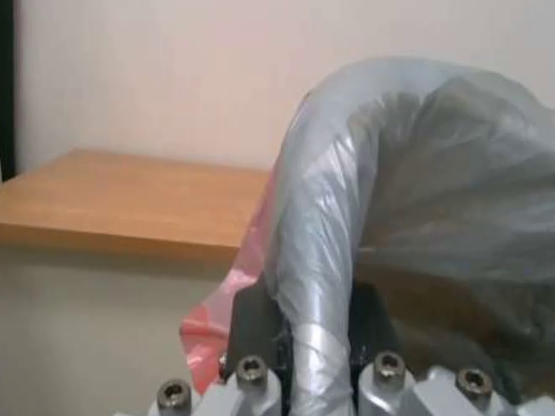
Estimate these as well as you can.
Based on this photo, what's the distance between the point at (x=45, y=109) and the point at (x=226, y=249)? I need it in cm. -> Close to 43.8 cm.
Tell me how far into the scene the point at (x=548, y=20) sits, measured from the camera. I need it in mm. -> Somewhere near 730 mm.
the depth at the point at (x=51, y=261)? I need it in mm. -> About 359 mm.
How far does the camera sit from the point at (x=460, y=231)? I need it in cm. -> The camera is 16.7 cm from the point at (x=460, y=231).
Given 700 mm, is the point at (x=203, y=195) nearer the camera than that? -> Yes
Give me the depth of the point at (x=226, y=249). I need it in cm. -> 36.7 cm or so.
